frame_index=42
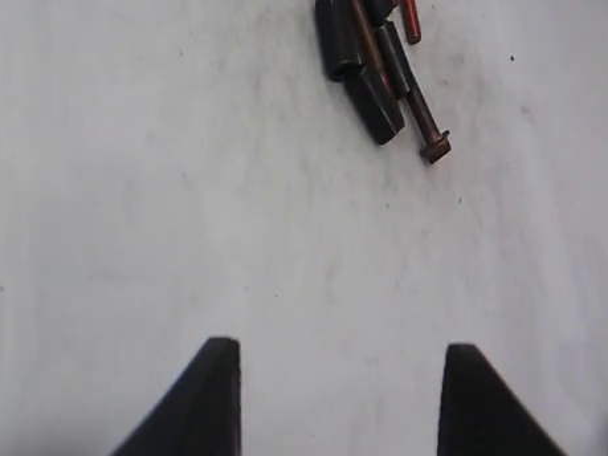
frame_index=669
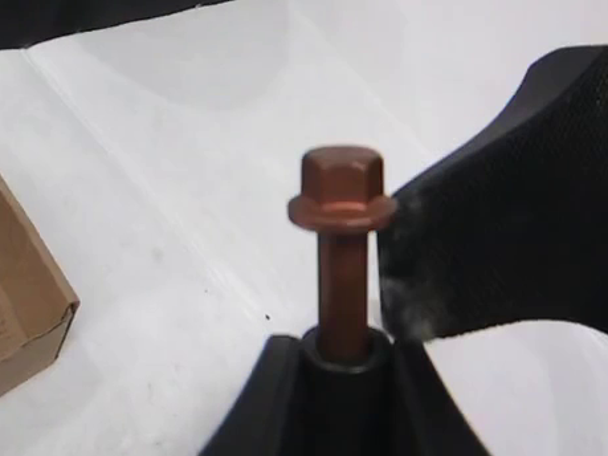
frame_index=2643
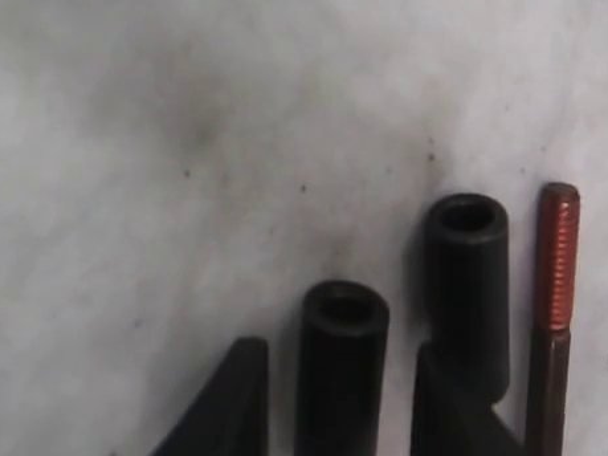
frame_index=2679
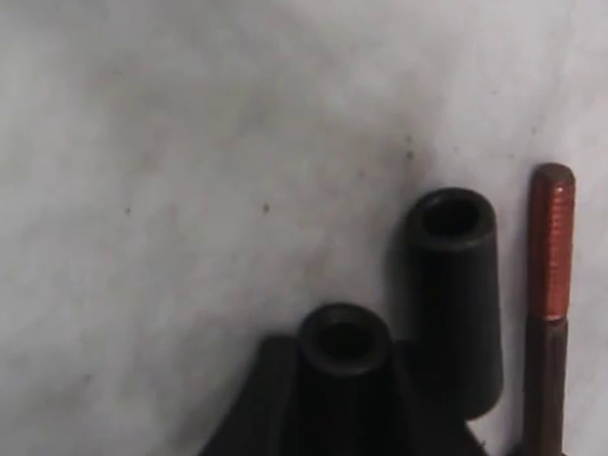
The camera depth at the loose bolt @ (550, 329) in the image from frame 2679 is 13.6 centimetres.
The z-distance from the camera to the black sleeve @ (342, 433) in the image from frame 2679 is 10.6 centimetres.
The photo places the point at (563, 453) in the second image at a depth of 45.1 centimetres.
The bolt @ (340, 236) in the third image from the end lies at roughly 9.2 centimetres from the camera.
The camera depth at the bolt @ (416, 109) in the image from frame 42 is 30.2 centimetres.
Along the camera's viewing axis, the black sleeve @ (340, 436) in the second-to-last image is 11.1 centimetres out.
